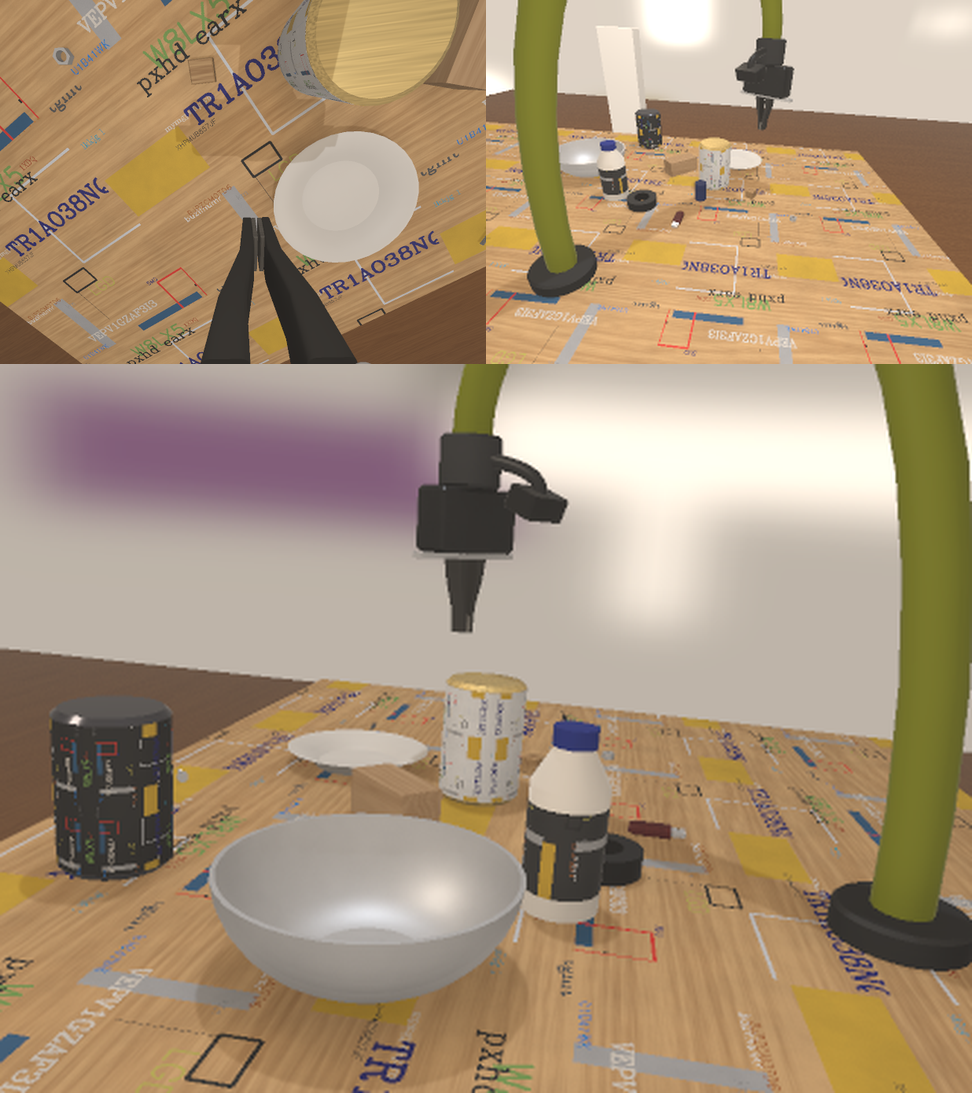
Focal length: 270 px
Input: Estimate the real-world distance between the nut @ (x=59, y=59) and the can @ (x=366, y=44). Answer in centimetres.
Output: Close to 24.0 centimeters.
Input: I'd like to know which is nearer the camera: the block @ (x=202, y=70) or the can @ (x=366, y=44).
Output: The can.
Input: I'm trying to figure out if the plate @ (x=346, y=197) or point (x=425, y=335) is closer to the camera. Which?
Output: The plate @ (x=346, y=197), I think.
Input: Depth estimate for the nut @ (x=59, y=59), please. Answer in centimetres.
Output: It's roughly 22.7 centimeters from the lens.
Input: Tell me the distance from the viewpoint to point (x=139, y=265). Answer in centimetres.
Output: It's roughly 30.7 centimeters from the lens.
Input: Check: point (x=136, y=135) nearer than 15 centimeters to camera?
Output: no
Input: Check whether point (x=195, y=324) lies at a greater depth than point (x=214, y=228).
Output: yes
